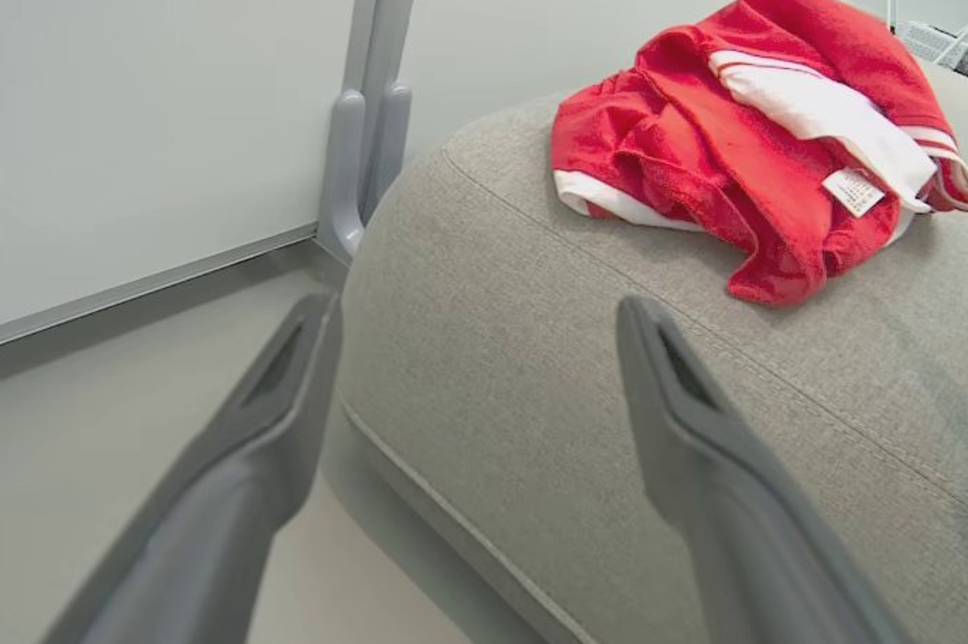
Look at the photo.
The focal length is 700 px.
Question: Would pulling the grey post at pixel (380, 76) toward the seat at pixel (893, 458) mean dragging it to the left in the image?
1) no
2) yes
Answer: 1) no

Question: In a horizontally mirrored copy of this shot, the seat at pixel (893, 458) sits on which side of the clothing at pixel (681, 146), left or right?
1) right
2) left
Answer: 2) left

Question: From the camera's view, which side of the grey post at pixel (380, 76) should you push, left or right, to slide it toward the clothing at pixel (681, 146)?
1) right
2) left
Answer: 2) left

